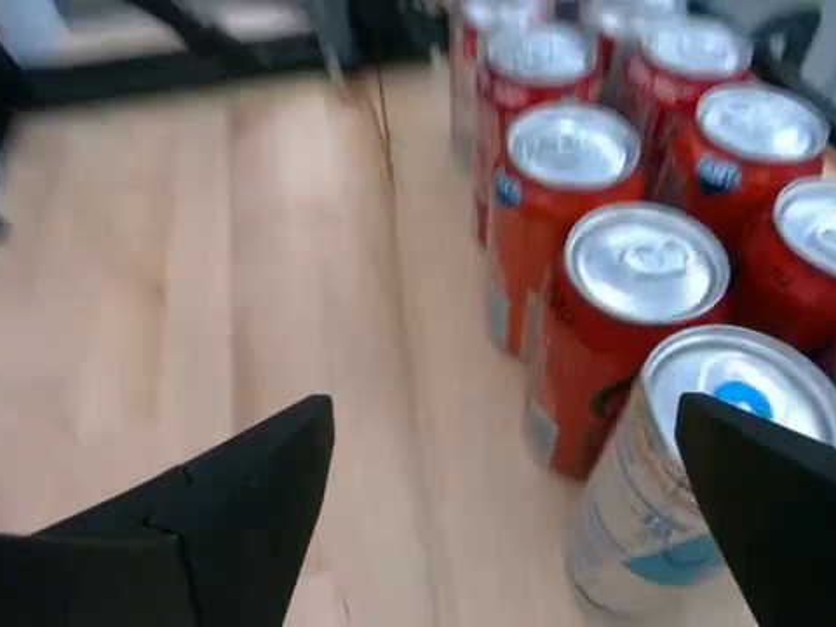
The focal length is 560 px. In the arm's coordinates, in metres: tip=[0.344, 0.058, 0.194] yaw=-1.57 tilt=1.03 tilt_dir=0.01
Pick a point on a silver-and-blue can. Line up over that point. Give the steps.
Silver-and-blue can: at (641, 495)
Where the gripper would land: (489, 599)
Error right in the image ≈ 0.039 m
Error up in the image ≈ 0.004 m
Image right, in the arm's axes = (cos(yaw), sin(yaw)) = (cos(-1.57), sin(-1.57)) = (0.001, -1.000)
Image up, in the arm's axes = (-sin(yaw), cos(yaw)) = (1.000, 0.001)
Move = error right · image right + error up · image up = 0.039 · (0.001, -1.000) + 0.004 · (1.000, 0.001) = (0.004, -0.039) m
Goal = tip + move = (0.344, 0.058) + (0.004, -0.039) = (0.348, 0.019) m
Distance to move = √(0.004² + (-0.039)²) = 0.039 m
Lined up before the move (within 0.02 m)? 0.039 ≥ 0.02, so no
